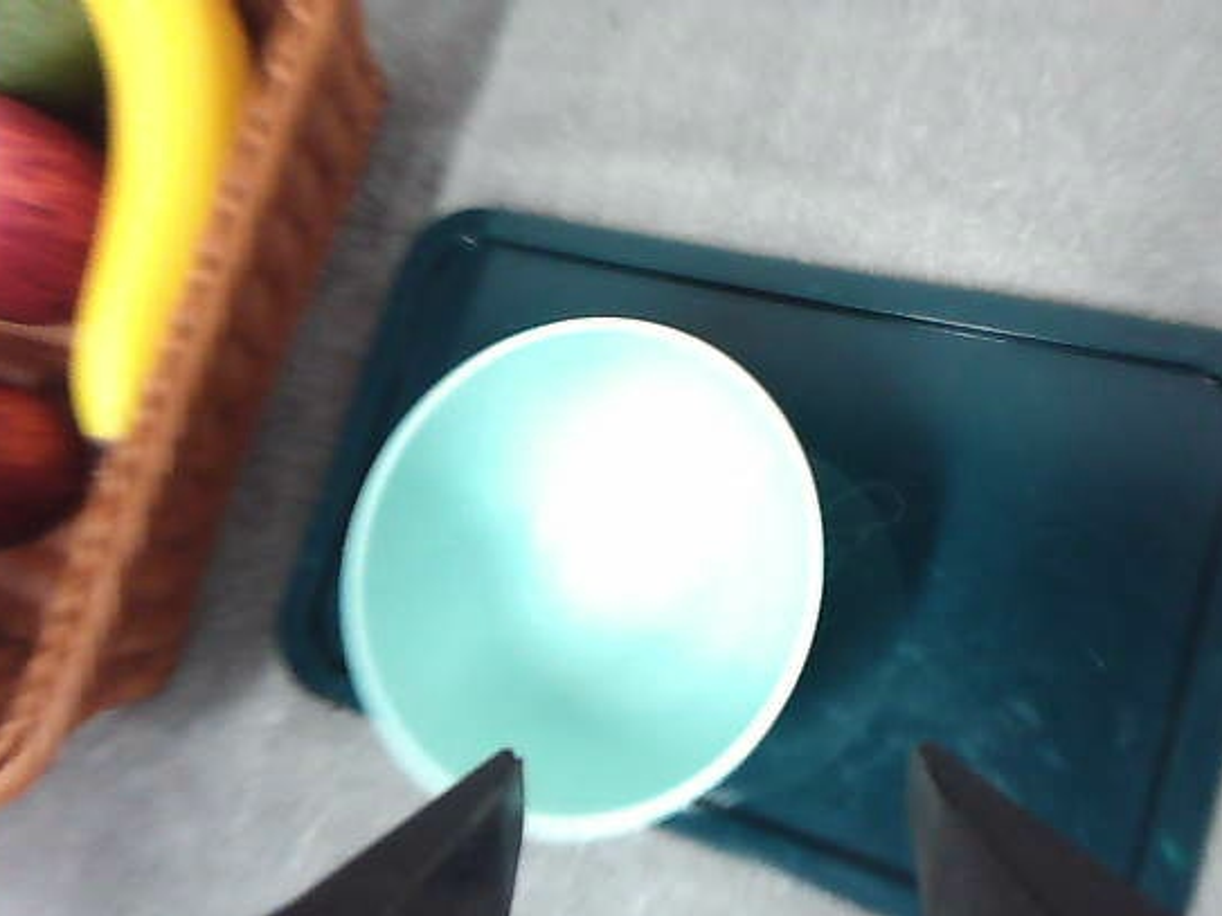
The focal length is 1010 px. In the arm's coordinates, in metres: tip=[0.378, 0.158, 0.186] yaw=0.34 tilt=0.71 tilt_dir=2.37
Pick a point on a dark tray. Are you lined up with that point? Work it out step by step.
Dark tray: pixel (1056, 482)
Going straight down, the gripper lands at: (920, 792)
Gap right in the picture ≈ 0.038 m
Gap up in the picture ≈ 0.078 m
Picture right, in the arm's axes = (cos(yaw), sin(yaw)) = (cos(0.34), sin(0.34)) = (0.943, 0.333)
Picture up, in the arm's axes = (-sin(yaw), cos(yaw)) = (-0.333, 0.943)
Move = gap right · picture right + gap up · picture up = 0.038 · (0.943, 0.333) + 0.078 · (-0.333, 0.943) = (0.010, 0.086) m
Target = tip + move = (0.378, 0.158) + (0.010, 0.086) = (0.388, 0.244) m
Length of the move = √(0.010² + 0.086²) = 0.087 m
Lined up (within 0.02 m)? 0.087 ≥ 0.02, so no
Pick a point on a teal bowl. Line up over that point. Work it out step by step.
Teal bowl: pixel (581, 586)
Going straight down, the gripper lands at: (920, 792)
Gap right in the picture ≈ -0.094 m
Gap up in the picture ≈ 0.058 m
Picture right, in the arm's axes = (cos(yaw), sin(yaw)) = (cos(0.34), sin(0.34)) = (0.943, 0.333)
Picture up, in the arm's axes = (-sin(yaw), cos(yaw)) = (-0.333, 0.943)
Move = gap right · picture right + gap up · picture up = -0.094 · (0.943, 0.333) + 0.058 · (-0.333, 0.943) = (-0.108, 0.023) m
Target = tip + move = (0.378, 0.158) + (-0.108, 0.023) = (0.270, 0.181) m
Length of the move = √((-0.108)² + 0.023²) = 0.110 m
Lined up before moving (within 0.02 m)? 0.110 ≥ 0.02, so no
